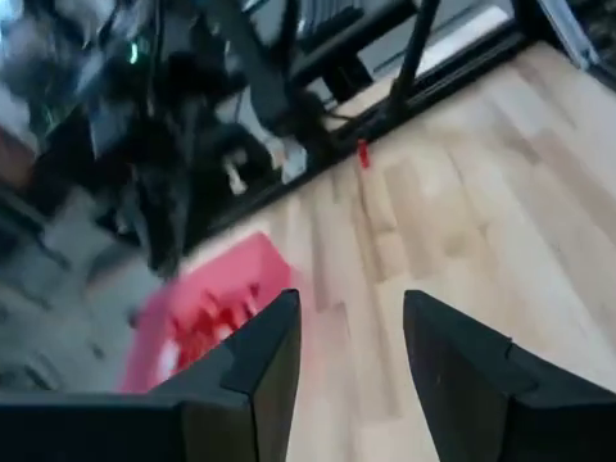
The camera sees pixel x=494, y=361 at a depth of 7 cm.
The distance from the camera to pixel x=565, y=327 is 33 cm.
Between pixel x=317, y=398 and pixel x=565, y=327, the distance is 25 cm.
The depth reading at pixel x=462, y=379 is 7 cm.
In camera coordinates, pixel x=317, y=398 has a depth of 44 cm.
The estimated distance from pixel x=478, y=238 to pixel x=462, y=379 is 40 cm.
